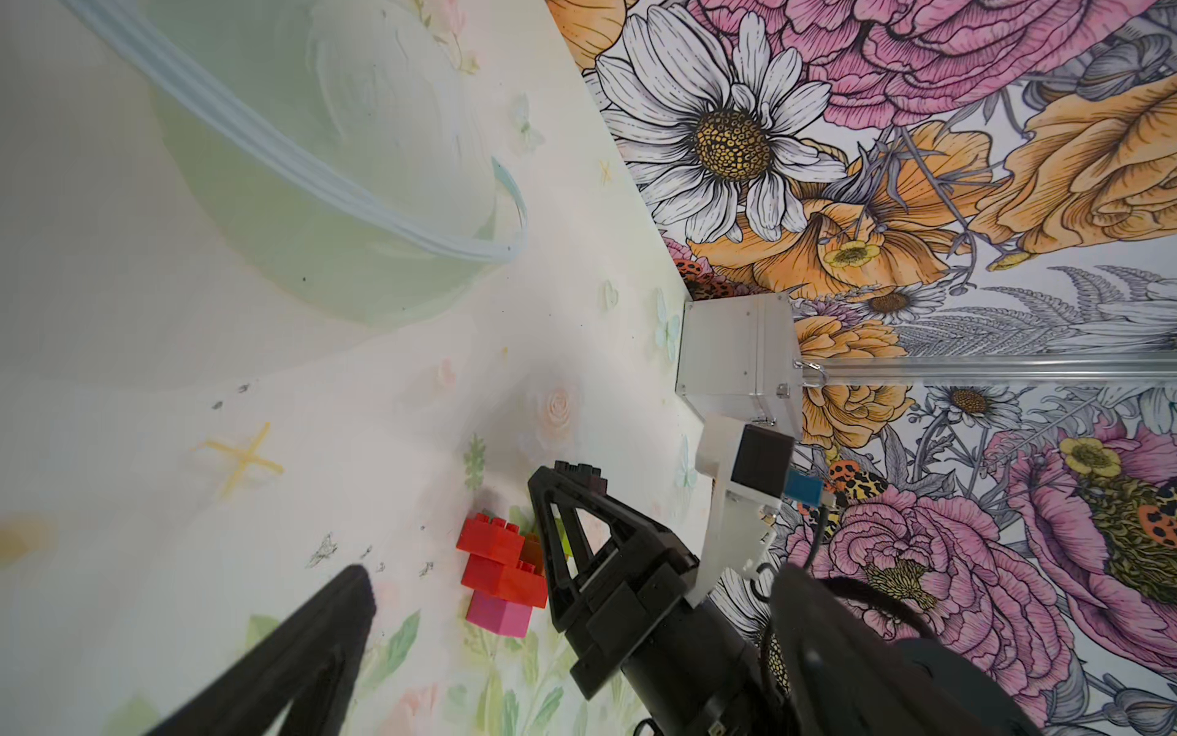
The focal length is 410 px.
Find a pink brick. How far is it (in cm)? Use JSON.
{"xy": [504, 617], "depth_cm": 28.1}
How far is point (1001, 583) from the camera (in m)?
0.637
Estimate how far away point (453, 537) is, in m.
0.282
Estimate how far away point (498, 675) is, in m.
0.315
